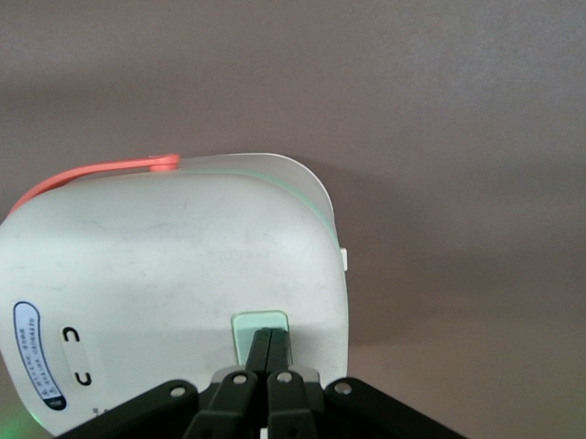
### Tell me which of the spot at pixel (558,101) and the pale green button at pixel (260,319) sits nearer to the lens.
pale green button at pixel (260,319)

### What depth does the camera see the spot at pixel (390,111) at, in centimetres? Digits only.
29.8

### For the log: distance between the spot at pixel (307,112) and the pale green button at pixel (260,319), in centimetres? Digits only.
20.1

